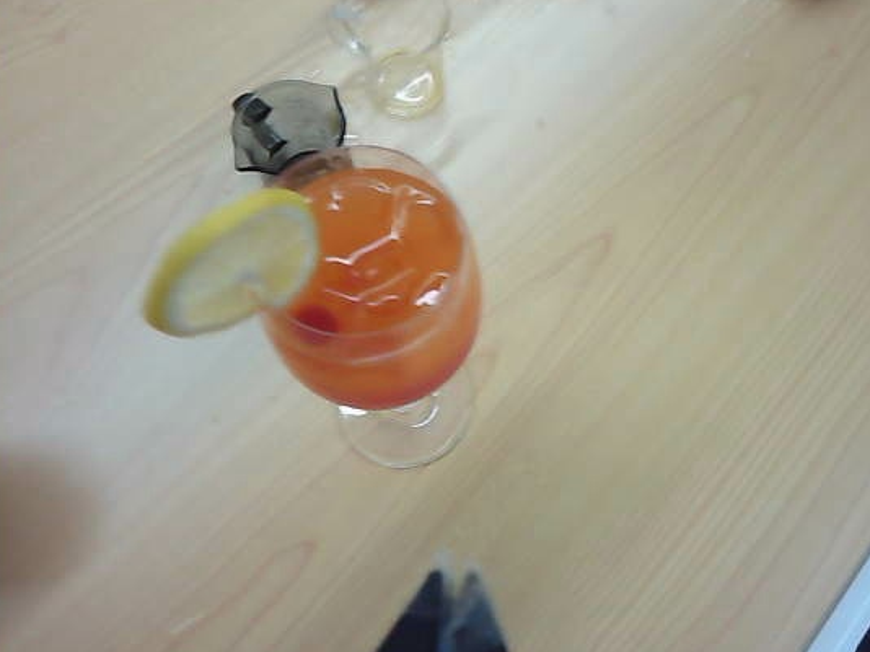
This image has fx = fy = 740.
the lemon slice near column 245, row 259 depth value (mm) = 205
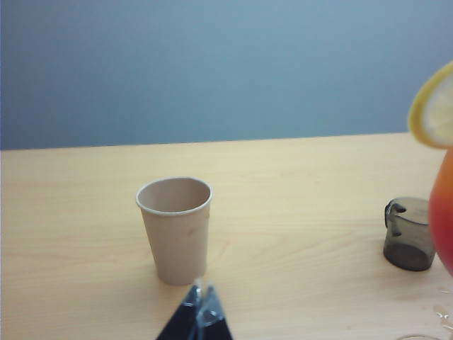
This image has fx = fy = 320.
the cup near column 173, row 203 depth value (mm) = 351
